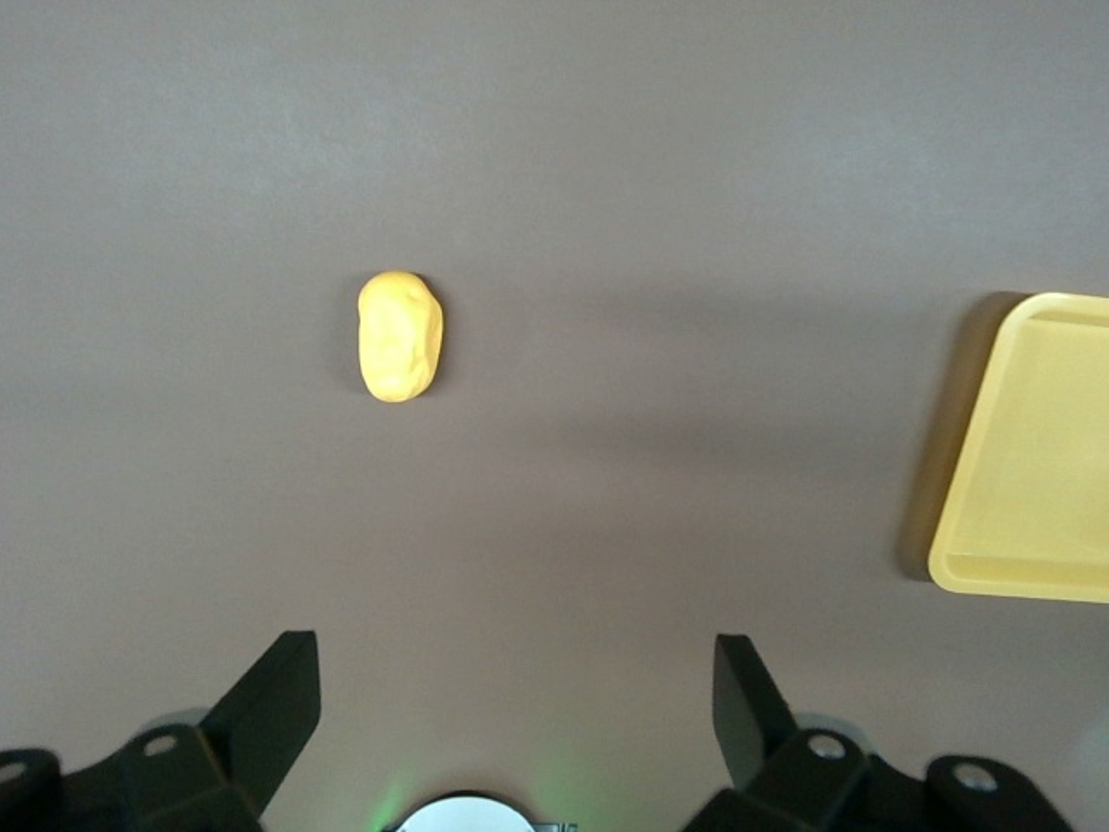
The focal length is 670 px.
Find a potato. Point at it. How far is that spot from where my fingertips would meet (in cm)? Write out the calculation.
Where the fingertips would meet: pixel (517, 677), depth ~ 16.4 cm
Potato: pixel (401, 337), depth ~ 46.4 cm
Ahead = object depth - fingertip depth = 46.4 - 16.4 = 30.0 cm
Right of the fingertips ~ -9.9 cm
Down from the fingertips ~ -12.2 cm
Total distance = sqrt(ahead**2 + right**2 + down**2) = sqrt(30.0**2 + (-9.9)**2 + (-12.2)**2) = 33.9 cm
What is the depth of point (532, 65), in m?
0.461
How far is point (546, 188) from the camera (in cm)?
48.6
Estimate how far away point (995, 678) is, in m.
0.626
